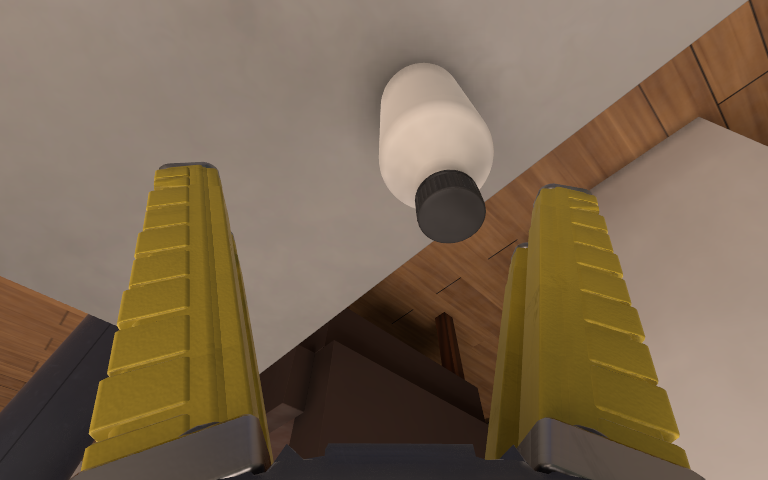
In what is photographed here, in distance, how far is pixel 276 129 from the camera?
31.7 centimetres

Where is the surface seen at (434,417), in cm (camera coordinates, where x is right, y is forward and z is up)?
(14.5, 98.7, -51.0)

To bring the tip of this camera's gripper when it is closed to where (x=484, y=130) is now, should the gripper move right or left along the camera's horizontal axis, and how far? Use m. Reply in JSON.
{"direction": "right", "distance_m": 0.058}

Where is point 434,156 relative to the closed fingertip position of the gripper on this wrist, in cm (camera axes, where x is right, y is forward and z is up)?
(2.8, 3.2, 3.4)

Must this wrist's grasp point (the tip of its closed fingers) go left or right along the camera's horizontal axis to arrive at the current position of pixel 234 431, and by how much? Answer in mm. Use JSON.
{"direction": "left", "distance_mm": 22}

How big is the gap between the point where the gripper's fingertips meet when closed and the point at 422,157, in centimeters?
5.3

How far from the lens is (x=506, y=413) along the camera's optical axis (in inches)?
3.65

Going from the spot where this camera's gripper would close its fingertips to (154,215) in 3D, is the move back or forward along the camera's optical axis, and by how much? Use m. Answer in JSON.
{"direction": "back", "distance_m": 0.049}

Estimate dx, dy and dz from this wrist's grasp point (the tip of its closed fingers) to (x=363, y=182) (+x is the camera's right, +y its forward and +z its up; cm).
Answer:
(-1.9, 20.3, 4.9)

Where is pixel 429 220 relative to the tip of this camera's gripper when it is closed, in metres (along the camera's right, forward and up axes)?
(0.023, 0.014, 0.000)

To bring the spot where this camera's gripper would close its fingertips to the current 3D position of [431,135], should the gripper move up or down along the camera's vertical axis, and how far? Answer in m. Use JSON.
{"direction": "up", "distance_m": 0.046}

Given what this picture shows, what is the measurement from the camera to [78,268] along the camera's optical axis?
16.58 inches

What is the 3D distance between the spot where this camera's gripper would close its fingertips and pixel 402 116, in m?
0.077

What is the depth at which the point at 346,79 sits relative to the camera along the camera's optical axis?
0.955ft

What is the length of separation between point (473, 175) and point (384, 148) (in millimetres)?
54

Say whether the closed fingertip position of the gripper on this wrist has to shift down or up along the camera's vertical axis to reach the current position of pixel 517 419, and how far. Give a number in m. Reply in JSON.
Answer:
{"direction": "down", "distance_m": 0.057}

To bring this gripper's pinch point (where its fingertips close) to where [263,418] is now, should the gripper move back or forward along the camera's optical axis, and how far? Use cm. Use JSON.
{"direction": "back", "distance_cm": 5.9}

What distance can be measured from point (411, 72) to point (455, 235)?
154mm

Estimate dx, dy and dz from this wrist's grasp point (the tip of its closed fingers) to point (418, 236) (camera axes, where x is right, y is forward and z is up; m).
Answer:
(0.041, 0.244, -0.005)

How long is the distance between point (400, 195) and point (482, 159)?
51 millimetres
